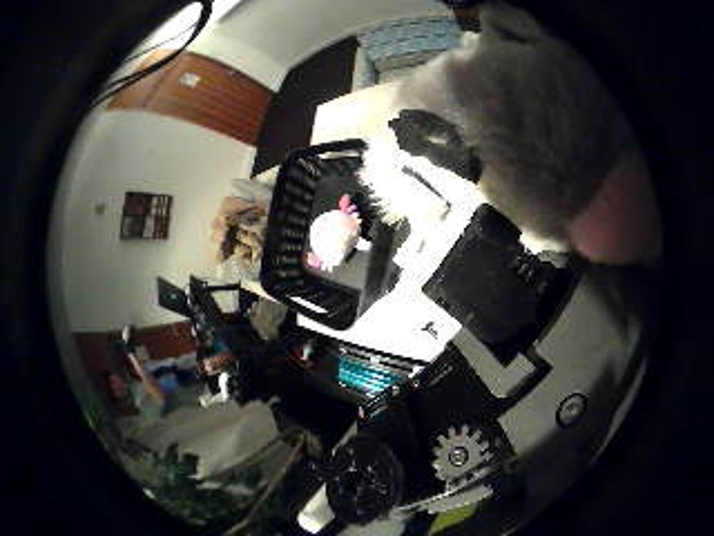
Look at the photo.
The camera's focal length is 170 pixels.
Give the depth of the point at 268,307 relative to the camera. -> about 1.230 metres
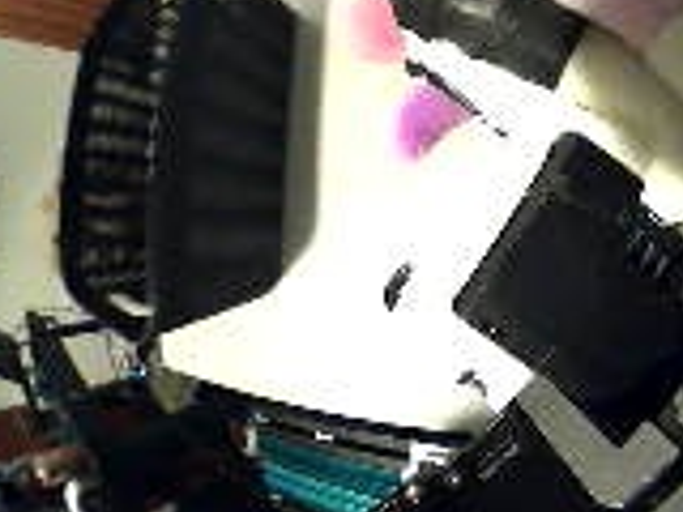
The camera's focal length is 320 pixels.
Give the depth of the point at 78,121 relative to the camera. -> about 0.324 metres
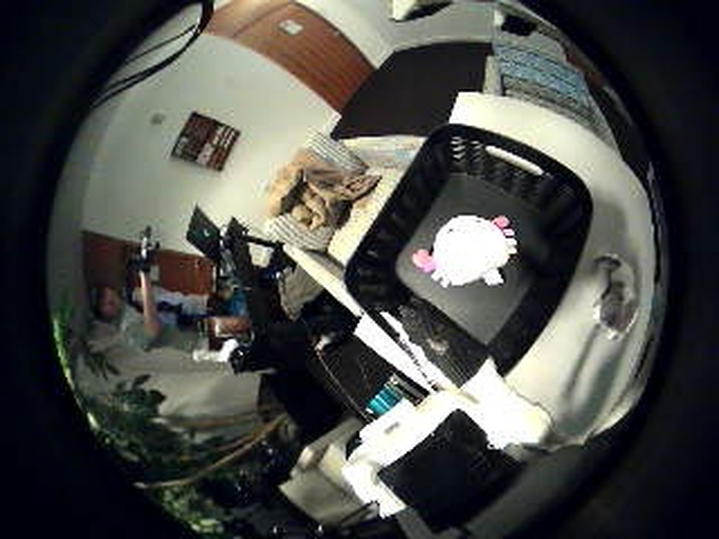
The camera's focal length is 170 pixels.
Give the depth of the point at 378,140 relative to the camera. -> about 0.710 metres
